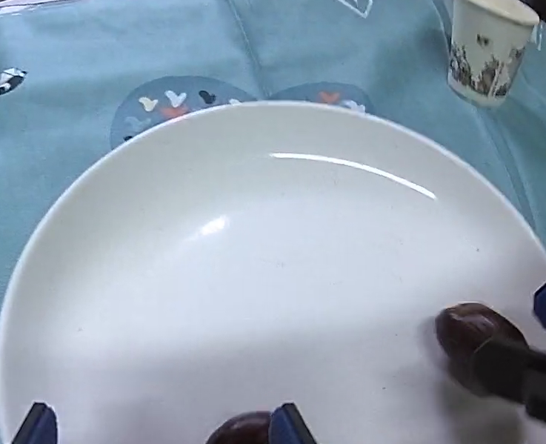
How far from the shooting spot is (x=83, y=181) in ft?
0.634

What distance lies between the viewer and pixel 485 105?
0.330 m

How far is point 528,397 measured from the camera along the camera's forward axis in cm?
10.8

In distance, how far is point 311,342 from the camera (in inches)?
7.49

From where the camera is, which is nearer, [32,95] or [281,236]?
[281,236]

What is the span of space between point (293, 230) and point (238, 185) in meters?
0.035

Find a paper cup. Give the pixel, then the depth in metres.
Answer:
(488, 47), 0.296 metres

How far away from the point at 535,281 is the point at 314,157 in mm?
133

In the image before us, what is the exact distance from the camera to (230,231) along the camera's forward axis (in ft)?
0.719

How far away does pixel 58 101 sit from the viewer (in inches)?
10.62

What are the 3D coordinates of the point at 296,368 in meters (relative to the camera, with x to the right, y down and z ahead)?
(0.011, 0.059, 0.182)

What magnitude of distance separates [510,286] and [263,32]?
253 mm

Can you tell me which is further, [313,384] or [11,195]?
[11,195]

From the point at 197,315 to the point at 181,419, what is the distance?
1.82 inches

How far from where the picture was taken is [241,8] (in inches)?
14.17

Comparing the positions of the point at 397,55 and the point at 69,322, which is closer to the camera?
the point at 69,322

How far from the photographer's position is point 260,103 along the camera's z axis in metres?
0.240

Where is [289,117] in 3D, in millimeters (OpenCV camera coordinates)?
(10, -56, 242)
